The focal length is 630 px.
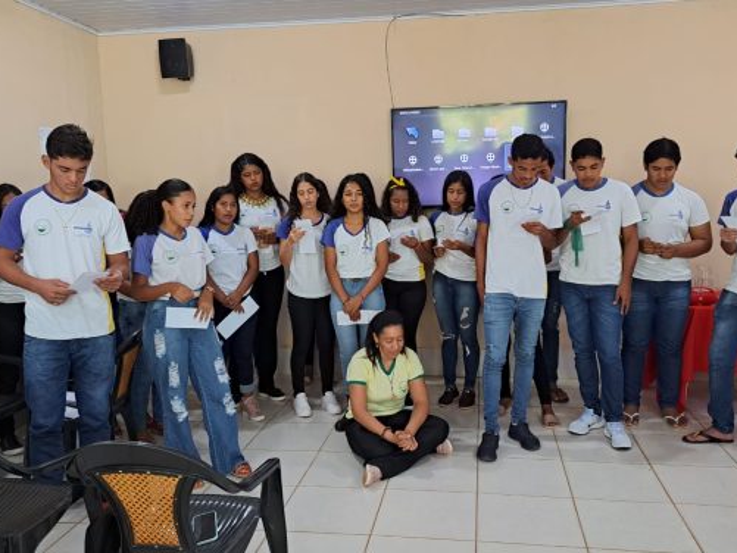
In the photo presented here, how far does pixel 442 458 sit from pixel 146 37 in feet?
12.2

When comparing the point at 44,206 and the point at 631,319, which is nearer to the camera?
the point at 44,206

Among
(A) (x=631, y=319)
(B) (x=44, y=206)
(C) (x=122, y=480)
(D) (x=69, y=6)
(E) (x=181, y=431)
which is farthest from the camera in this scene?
(D) (x=69, y=6)

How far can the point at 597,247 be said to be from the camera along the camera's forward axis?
322cm

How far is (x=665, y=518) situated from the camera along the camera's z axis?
2590 millimetres

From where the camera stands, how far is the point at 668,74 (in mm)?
4259

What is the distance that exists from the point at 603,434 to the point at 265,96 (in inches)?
129

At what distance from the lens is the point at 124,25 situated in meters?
4.64

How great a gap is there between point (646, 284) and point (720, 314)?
392 millimetres

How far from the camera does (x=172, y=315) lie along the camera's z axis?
9.23ft

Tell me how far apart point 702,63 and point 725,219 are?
1.59 metres

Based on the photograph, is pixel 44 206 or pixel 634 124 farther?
pixel 634 124

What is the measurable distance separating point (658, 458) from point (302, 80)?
135 inches

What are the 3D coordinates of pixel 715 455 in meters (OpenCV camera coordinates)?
(1.80, 0.92, 3.20)

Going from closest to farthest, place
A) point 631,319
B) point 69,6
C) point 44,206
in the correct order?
1. point 44,206
2. point 631,319
3. point 69,6

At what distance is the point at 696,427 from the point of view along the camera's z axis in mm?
3603

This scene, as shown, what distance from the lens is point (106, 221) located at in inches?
104

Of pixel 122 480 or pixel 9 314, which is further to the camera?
pixel 9 314

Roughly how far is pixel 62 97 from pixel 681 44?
14.0ft

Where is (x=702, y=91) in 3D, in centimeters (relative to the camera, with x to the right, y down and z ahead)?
(228, -126, 423)

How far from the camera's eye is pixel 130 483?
1.57 m

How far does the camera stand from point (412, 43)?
4.49 meters

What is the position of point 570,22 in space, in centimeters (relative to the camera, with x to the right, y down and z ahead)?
(140, -176, 431)
